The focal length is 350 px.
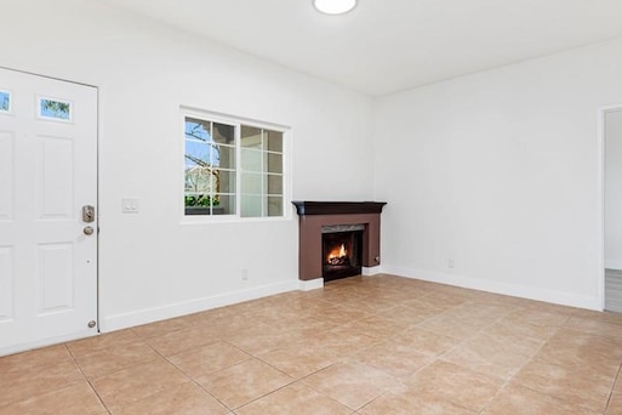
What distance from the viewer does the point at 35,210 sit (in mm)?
2791

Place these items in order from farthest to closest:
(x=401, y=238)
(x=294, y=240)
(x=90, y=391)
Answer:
1. (x=401, y=238)
2. (x=294, y=240)
3. (x=90, y=391)

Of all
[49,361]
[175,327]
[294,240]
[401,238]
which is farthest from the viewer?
[401,238]

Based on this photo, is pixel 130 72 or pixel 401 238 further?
pixel 401 238

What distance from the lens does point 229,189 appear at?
4.10 meters

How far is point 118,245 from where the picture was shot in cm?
318

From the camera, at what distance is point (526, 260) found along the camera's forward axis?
4226mm

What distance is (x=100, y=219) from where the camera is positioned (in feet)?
10.1

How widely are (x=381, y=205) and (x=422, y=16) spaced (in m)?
2.97

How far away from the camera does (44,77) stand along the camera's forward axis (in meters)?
2.84

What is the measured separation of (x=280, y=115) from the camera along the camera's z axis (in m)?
4.47

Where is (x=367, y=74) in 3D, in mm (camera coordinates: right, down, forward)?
(797, -1845, 4792)

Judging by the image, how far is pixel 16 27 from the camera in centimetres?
271

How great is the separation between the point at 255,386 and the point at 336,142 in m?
3.77

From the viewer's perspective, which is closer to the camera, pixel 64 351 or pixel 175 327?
pixel 64 351

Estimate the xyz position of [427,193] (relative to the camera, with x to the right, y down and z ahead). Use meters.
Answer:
(1.76, -0.21, 5.19)

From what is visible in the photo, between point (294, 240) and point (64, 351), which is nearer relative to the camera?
point (64, 351)

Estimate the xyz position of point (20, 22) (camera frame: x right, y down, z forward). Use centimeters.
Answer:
(-226, -143, 273)

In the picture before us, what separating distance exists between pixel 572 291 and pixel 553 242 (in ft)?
1.91

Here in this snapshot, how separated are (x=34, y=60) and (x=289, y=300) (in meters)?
3.27

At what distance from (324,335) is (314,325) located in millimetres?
252

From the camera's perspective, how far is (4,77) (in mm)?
2668

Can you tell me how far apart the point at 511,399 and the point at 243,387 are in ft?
5.22
